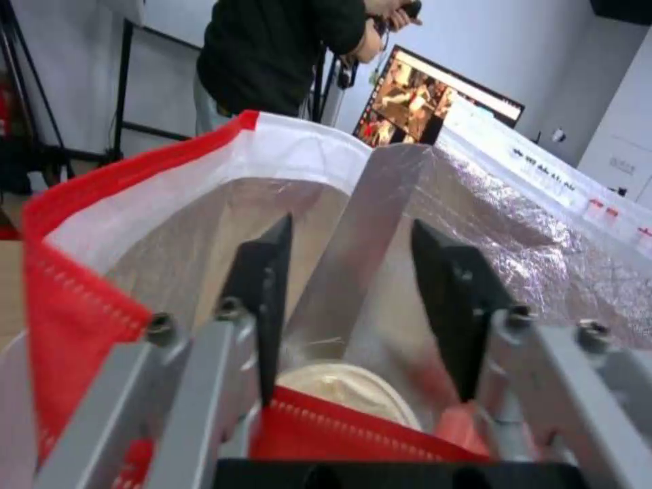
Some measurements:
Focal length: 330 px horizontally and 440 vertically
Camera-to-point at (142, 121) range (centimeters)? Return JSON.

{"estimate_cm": 239.7}

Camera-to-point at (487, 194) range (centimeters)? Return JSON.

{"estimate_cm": 28.3}

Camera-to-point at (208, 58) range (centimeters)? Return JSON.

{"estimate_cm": 90.8}

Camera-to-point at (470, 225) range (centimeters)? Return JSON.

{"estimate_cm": 29.1}

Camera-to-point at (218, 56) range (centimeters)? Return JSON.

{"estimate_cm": 87.7}

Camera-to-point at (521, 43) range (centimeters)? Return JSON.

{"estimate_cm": 404.5}

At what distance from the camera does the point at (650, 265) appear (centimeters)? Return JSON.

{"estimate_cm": 22.8}

